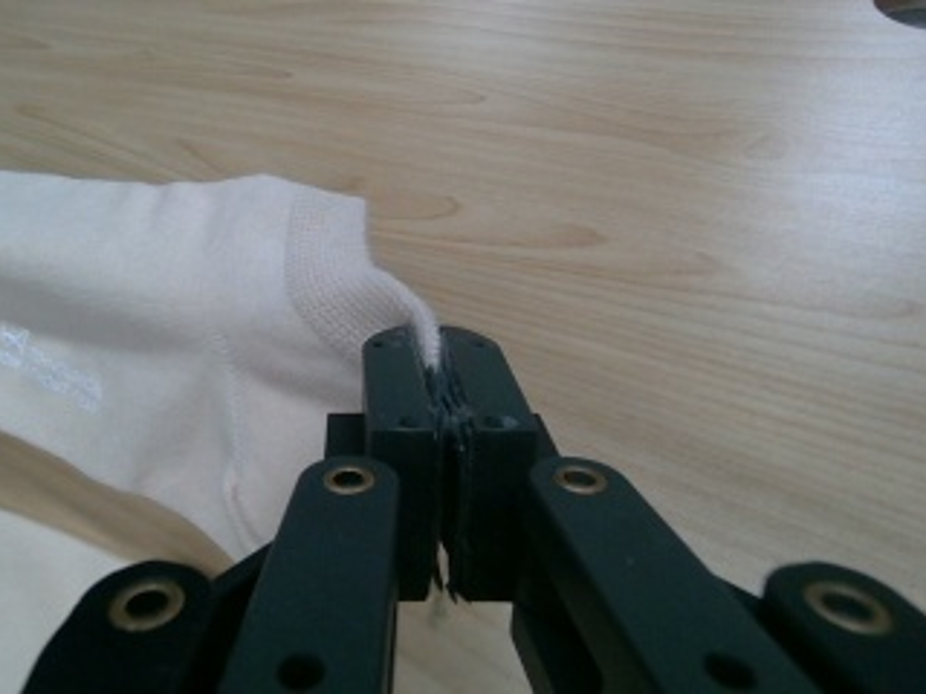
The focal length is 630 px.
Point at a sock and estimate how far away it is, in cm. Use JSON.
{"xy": [134, 319], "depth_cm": 12.5}
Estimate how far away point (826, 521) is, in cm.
14.0
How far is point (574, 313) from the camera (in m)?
0.19
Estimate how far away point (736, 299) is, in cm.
17.8
